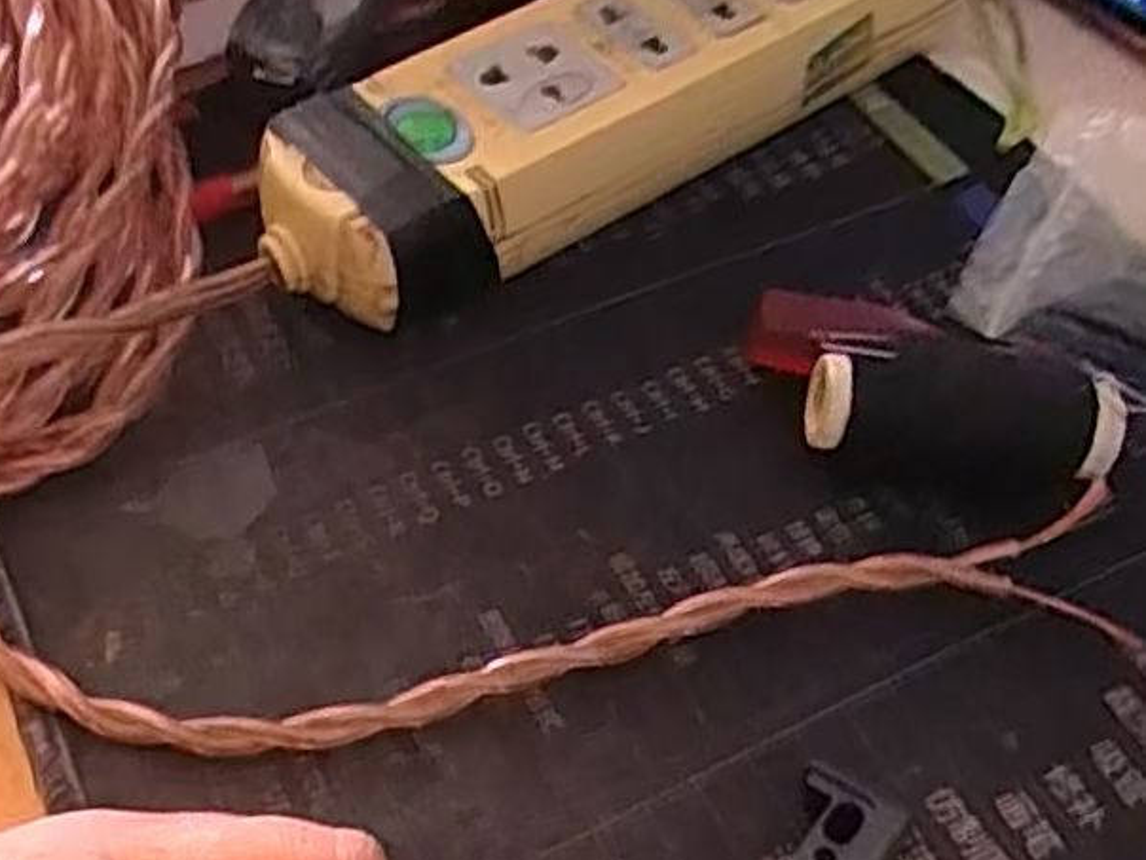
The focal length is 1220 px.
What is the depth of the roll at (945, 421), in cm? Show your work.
Edge pixels: (805, 387), (1125, 438)
Actual size ≈ 7.1 cm
Apparent size = sqrt((1125 - 805)^2 + (438 - 387)^2) = 324 px
Depth = focal length * actual size / apparent size = 1220 * 7.1 / 324 = 26.7 cm
